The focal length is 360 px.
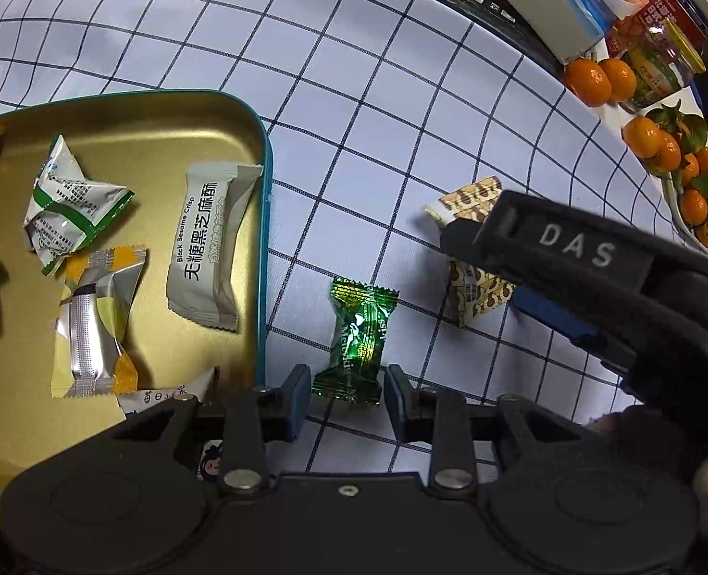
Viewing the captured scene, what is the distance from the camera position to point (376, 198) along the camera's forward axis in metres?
0.19

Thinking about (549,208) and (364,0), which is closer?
(549,208)

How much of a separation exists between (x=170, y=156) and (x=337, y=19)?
13.3cm

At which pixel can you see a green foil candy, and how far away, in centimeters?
(358, 344), 16.5 centimeters

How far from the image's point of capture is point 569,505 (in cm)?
4.6

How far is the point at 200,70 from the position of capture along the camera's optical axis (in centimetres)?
17.6

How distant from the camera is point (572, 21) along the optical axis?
179mm

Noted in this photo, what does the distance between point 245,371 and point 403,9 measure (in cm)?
23.2

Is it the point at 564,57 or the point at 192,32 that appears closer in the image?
the point at 192,32

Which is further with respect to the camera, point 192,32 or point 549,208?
point 192,32

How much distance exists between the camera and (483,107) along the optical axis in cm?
20.9

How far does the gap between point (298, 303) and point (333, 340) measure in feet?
0.08

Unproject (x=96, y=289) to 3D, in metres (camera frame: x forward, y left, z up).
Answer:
(0.134, 0.118, -0.001)

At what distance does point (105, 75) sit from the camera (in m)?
0.16

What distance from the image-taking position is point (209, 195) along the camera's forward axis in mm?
150

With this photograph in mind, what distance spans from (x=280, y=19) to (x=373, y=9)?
0.193 ft

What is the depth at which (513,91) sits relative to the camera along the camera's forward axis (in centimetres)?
20.2

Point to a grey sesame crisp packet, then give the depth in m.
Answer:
(209, 246), 0.145 m

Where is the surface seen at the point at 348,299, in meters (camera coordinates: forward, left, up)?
(0.172, 0.003, -0.006)
